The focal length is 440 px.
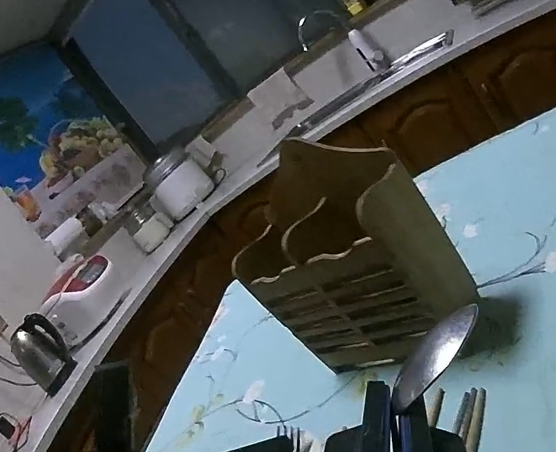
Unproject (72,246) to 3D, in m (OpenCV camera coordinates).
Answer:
(-0.940, 0.064, 1.838)

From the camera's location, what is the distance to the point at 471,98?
1.15 m

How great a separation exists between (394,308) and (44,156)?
2.24 metres

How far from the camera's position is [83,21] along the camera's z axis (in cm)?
229.1

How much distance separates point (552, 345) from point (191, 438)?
41.2 centimetres

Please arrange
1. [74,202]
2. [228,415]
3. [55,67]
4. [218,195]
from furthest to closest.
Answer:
[55,67] > [74,202] > [218,195] > [228,415]

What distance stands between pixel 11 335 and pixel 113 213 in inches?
31.72

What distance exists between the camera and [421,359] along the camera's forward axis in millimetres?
107

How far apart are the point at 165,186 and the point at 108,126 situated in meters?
0.78

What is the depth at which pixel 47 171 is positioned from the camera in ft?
6.65

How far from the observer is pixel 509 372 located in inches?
9.45

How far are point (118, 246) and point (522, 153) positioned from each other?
74.20 inches

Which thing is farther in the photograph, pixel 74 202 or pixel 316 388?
pixel 74 202

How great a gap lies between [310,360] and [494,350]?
206mm

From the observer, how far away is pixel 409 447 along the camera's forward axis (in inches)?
3.32

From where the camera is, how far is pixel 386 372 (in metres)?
0.33

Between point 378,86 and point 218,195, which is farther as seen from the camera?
point 218,195

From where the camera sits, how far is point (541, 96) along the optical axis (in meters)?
1.06

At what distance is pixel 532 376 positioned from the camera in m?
0.22

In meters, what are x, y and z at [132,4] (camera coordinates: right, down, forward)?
(-0.881, -1.234, 2.163)

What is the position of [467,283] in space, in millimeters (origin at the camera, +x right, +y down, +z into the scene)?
(141, 42, 306)

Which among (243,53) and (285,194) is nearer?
(285,194)

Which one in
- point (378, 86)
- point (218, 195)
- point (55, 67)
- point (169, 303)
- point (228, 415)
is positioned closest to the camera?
point (228, 415)
